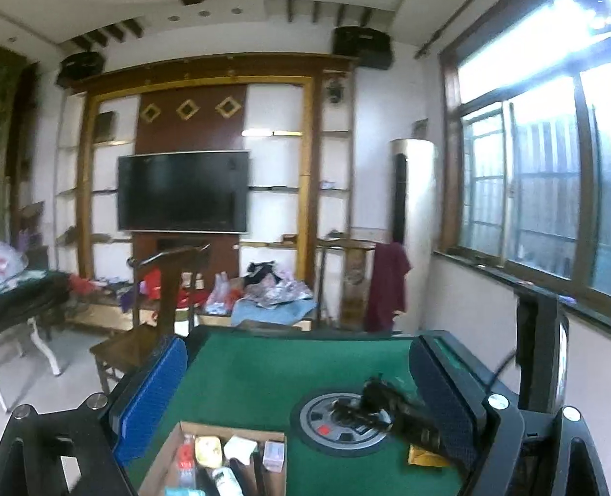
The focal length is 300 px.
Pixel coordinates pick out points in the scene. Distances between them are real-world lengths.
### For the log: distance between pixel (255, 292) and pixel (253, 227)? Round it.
0.6m.

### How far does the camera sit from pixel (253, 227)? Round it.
2.4m.

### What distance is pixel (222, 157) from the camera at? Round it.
2.2m.

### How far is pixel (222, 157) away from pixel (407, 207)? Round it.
1.4m.

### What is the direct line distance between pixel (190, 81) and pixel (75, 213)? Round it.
1.6m.

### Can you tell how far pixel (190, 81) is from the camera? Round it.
2.2m.

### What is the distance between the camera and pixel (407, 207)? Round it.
2.0m.

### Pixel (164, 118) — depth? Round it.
2.2m.

